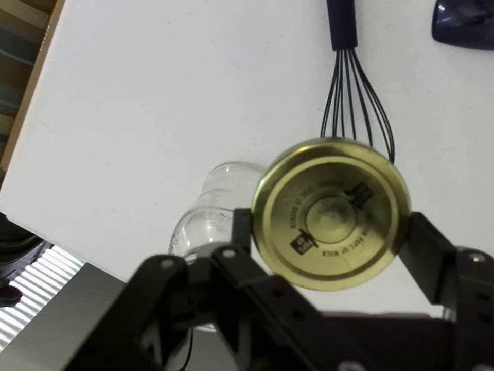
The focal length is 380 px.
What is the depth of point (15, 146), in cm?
40.9
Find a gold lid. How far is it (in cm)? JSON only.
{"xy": [331, 202], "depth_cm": 15.5}
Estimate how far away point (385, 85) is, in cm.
35.0
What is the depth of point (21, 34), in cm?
41.1
